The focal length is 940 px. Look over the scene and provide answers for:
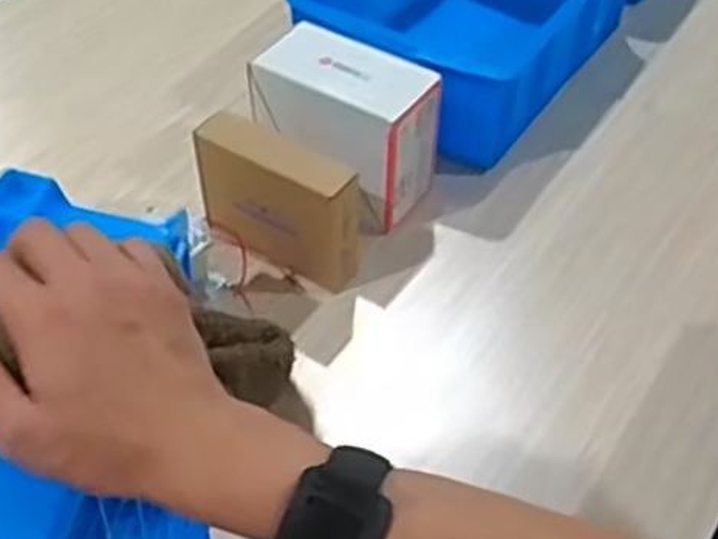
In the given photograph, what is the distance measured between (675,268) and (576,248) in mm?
106

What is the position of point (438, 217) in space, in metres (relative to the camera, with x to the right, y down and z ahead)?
(0.092, -0.059, 1.102)

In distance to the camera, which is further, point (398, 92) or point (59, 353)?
point (398, 92)

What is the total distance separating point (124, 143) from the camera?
118.4 cm

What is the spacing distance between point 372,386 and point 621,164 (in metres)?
0.433

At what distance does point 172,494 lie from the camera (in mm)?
339

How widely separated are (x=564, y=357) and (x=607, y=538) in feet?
2.044

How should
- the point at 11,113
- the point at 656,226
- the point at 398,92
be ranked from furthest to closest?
1. the point at 11,113
2. the point at 656,226
3. the point at 398,92

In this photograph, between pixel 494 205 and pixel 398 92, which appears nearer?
pixel 398 92

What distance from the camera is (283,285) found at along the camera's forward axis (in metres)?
1.021

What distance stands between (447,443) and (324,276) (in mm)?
230

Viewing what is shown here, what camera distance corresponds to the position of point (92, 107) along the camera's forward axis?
1.217 m

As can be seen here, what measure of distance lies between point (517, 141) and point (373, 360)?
35.5 centimetres

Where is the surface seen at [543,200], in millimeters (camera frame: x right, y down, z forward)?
(215, -79, 1112)

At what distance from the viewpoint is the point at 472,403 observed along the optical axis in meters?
0.934

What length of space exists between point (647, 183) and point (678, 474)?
0.391 m

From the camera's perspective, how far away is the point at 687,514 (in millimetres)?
845

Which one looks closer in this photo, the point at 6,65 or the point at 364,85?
the point at 364,85

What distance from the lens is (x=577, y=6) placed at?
1164 mm

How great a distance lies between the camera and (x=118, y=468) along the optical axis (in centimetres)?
34.1

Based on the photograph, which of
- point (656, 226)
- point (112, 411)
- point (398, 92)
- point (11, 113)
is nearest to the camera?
point (112, 411)

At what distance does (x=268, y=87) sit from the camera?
1035 millimetres

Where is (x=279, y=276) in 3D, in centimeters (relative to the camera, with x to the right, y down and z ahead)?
(-8.8, 0.8, 103.0)
